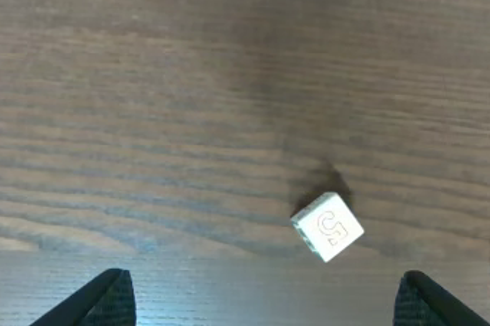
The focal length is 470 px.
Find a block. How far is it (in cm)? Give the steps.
Pixel: (325, 223)
Edge pixels: (311, 204), (344, 248)
Apparent size = √((344 − 311)² + (248 − 204)²) = 55 px
Physical size ≈ 3.3 cm
Depth = focal length × physical size ÷ apparent size = 470 × 3.3 ÷ 55 = 28.2 cm
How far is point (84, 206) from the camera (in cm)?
29.6
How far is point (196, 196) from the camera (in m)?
0.304
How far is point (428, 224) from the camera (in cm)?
31.8
